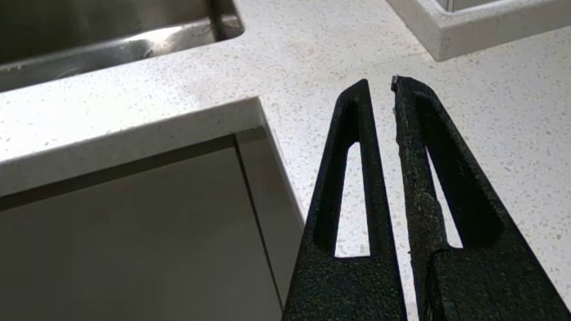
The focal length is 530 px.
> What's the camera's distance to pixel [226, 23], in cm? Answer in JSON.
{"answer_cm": 76.0}
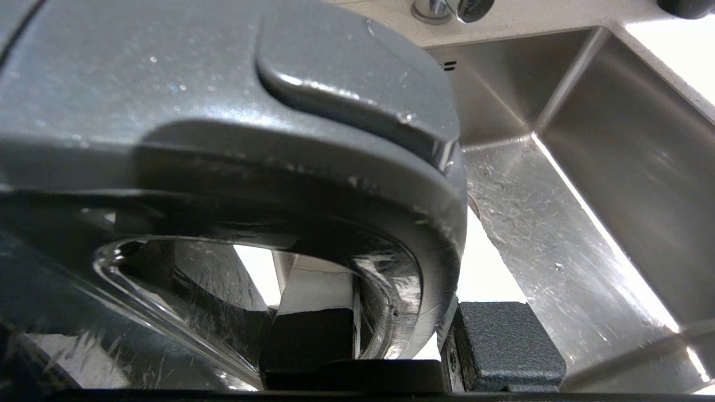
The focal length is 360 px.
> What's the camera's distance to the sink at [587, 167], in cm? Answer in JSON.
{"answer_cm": 56.0}
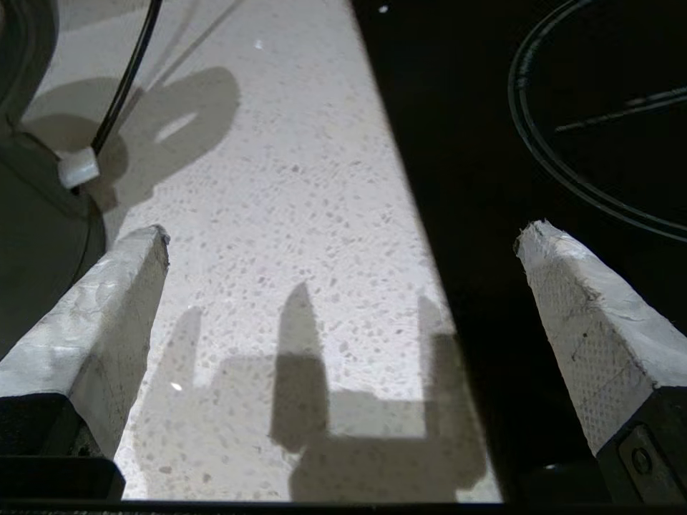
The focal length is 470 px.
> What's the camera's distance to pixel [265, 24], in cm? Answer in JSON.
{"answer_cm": 33.3}
